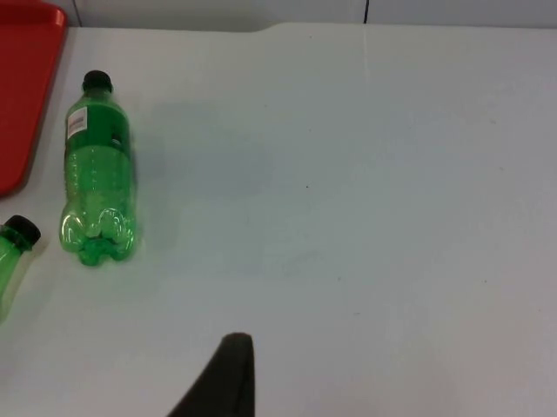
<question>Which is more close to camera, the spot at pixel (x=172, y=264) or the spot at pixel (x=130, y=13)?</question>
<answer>the spot at pixel (x=172, y=264)</answer>
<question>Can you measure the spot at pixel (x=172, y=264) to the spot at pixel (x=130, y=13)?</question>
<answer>0.428 m</answer>
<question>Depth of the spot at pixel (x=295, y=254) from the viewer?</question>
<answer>0.478 m</answer>
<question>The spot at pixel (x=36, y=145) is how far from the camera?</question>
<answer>0.565 m</answer>
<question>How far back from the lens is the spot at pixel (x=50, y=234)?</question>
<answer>0.491 m</answer>
